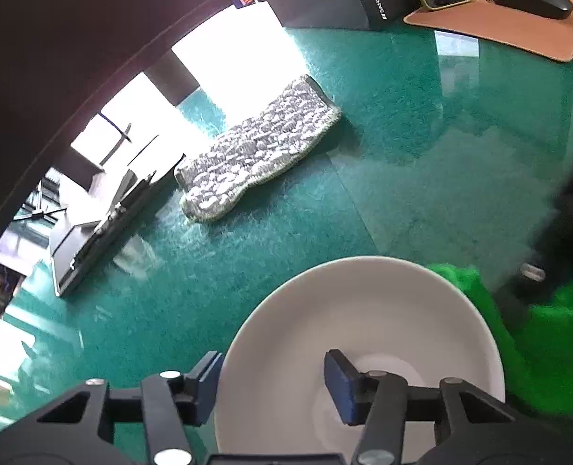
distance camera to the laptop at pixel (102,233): 33.8 centimetres
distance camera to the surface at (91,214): 36.3 centimetres
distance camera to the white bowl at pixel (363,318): 13.7 centimetres
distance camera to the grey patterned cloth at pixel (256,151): 30.0 centimetres
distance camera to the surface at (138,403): 8.4 centimetres
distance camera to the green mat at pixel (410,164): 22.4 centimetres
